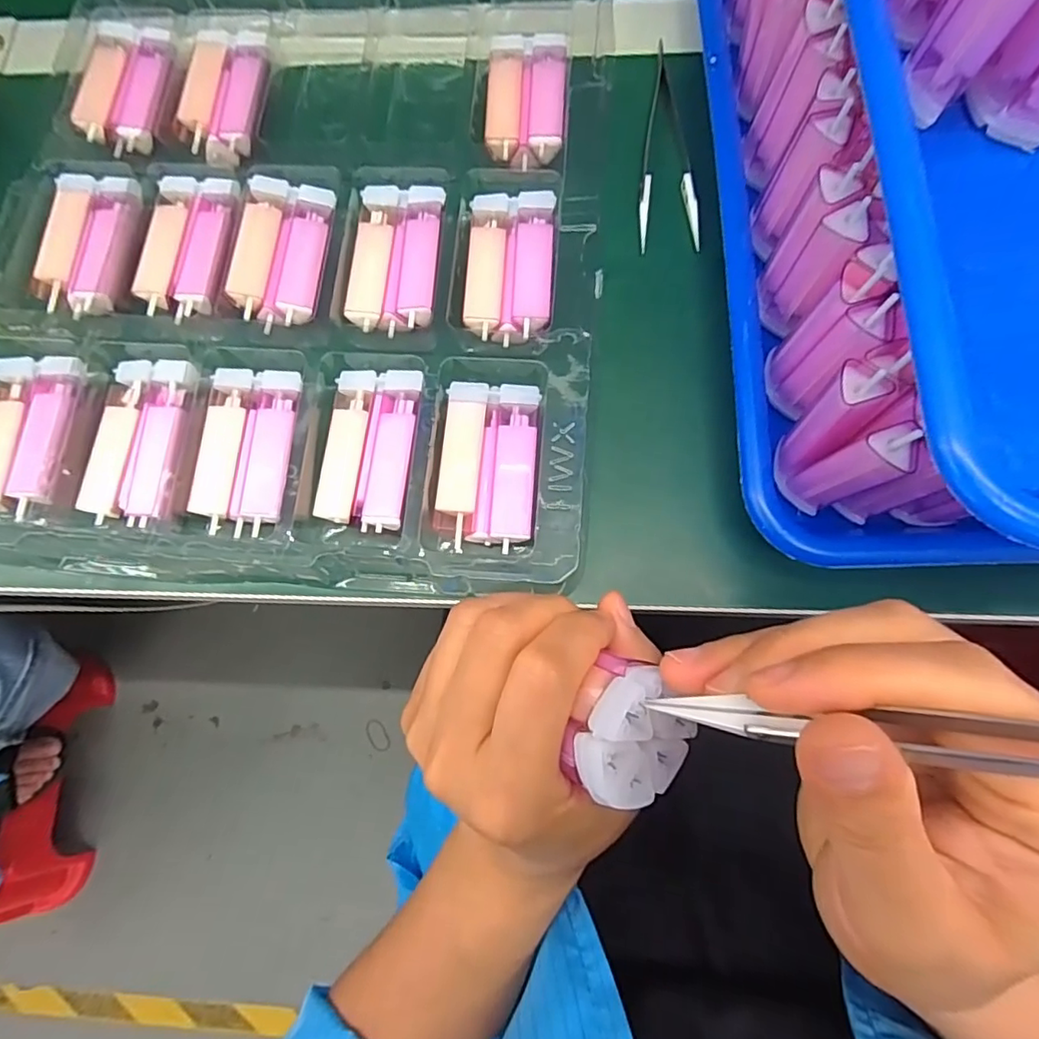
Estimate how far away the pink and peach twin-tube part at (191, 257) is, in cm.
27.8
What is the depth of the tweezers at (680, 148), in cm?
28.9
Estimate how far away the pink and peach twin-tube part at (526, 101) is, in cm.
29.3
